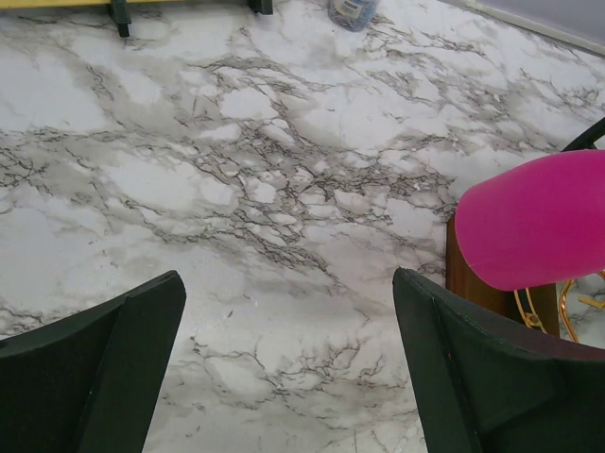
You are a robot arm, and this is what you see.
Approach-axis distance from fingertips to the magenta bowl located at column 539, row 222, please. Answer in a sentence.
Along the tool axis, the magenta bowl located at column 539, row 222 sits beyond the tool tip by 6.0 centimeters.
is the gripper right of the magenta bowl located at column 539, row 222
No.
